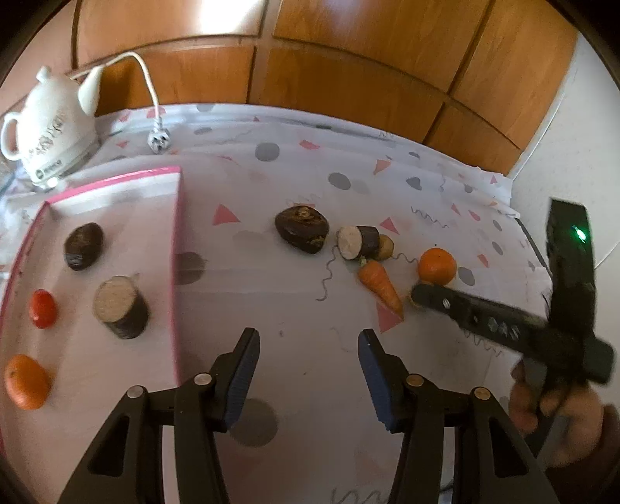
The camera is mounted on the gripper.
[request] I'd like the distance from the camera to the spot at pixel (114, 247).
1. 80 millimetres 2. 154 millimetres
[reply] 2
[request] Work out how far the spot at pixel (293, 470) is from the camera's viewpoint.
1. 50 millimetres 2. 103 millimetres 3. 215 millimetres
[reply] 2
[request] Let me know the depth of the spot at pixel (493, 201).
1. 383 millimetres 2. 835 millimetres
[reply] 1
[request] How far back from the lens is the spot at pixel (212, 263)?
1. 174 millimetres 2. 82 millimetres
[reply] 1
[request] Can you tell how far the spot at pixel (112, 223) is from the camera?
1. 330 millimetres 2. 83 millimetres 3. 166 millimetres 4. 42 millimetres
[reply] 3
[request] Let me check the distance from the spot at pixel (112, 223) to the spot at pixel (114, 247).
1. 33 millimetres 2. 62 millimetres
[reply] 1
